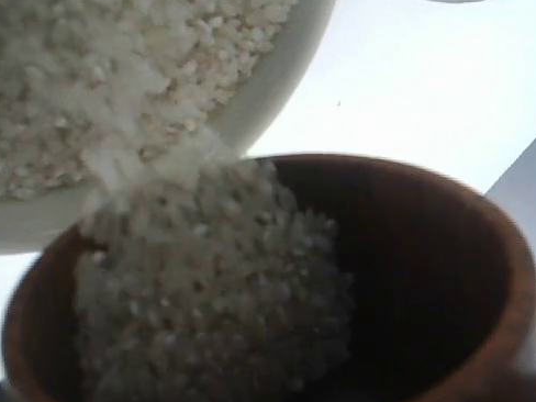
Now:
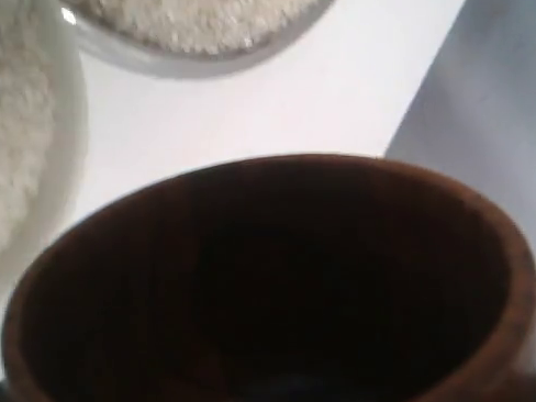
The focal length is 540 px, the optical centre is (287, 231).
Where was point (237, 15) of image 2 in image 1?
out of view
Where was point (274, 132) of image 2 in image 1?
[437, 87]
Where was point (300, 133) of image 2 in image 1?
[460, 96]
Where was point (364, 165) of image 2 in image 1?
moved
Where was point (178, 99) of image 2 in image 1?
[366, 20]
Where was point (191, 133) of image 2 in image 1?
[363, 65]
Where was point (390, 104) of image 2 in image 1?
out of view
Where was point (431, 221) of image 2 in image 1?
moved
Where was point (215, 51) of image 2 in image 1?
out of view
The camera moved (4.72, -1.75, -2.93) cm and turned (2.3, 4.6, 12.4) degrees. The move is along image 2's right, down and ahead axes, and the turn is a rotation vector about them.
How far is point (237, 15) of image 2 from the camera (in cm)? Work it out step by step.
Match in image 1: out of view, so can't triangulate
Estimated depth ≈ 22.1 cm
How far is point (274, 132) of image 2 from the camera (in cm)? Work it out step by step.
Match in image 1: (437, 87)
Lens distortion: small
Without the rotation = (437, 87) rotated by (-2.3, -4.6, -12.4) degrees = (359, 89)
Disparity in x = 359 - 274 = 85 px
Pixels from centre = 359 - 287 = 72 px
Depth = (focal length * move right - pixels from centre * move ahead) / disparity = (540 * 4.72 - 72 * (-2.93)) / 85 = (2548.8 - (-210.96)) / 85 = 2759.76 / 85 = 32.5 cm
